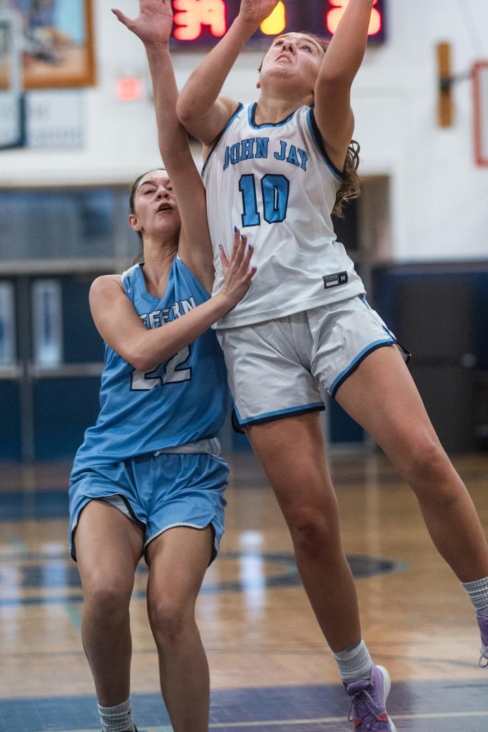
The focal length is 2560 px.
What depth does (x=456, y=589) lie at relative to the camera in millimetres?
12555

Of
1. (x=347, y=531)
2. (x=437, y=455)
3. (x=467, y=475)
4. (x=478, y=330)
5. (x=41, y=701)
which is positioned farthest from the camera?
(x=478, y=330)

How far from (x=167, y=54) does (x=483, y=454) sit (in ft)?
67.6

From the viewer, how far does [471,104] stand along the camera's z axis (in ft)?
90.3

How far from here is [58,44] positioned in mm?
26738

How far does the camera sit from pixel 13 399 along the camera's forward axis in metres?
28.4

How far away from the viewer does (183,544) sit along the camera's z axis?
615cm

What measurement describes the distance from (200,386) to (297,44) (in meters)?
0.99

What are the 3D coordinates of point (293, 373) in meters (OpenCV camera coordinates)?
(0.13, 0.02, 6.58)

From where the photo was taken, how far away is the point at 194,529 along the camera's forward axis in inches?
245

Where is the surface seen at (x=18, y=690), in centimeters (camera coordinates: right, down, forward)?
(-81, 117, 921)

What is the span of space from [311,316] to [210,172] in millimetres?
588

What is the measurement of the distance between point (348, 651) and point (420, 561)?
7.57m

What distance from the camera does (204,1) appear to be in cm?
2417

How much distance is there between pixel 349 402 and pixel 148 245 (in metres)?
0.88

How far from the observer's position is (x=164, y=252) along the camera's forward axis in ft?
23.2

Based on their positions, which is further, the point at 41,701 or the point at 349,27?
the point at 41,701

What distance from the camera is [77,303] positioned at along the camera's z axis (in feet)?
92.7

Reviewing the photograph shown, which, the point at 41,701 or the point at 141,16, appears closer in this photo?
the point at 141,16

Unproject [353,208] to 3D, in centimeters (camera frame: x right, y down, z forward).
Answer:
(124, -179, 2903)

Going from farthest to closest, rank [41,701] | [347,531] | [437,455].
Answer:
1. [347,531]
2. [41,701]
3. [437,455]

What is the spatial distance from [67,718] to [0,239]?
1999 centimetres

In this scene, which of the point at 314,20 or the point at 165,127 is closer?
the point at 165,127
